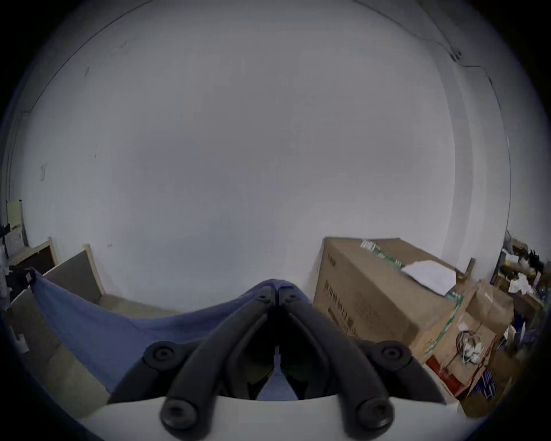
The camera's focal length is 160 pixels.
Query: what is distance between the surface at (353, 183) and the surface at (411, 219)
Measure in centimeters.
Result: 56.9
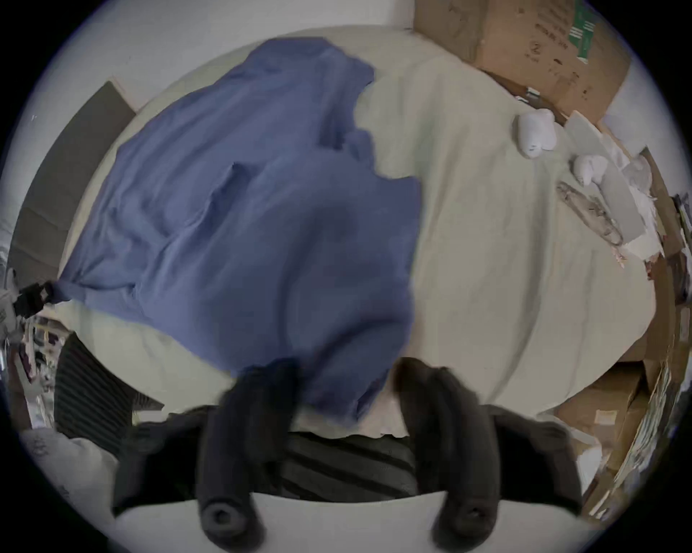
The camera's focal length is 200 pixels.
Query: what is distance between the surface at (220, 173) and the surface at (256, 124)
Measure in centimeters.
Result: 7.0
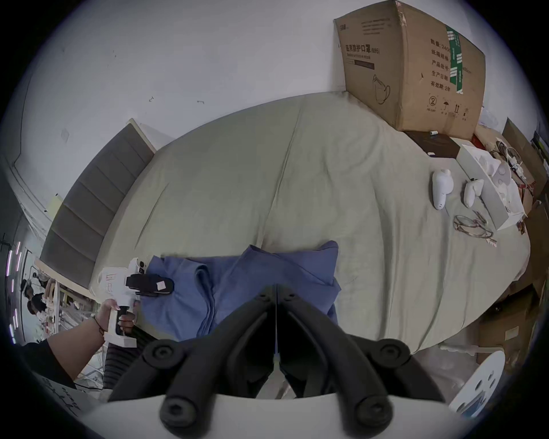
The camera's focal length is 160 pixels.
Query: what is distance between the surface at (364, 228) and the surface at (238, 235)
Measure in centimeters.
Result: 24.8
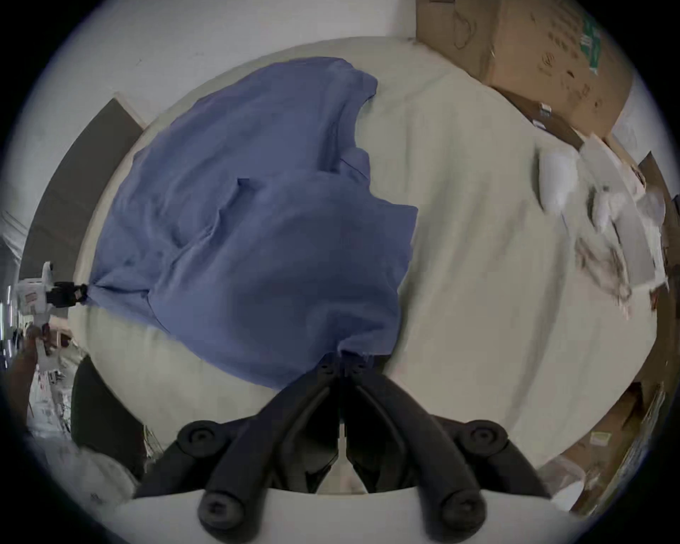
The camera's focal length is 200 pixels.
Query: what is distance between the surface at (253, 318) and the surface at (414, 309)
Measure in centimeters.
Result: 10.5
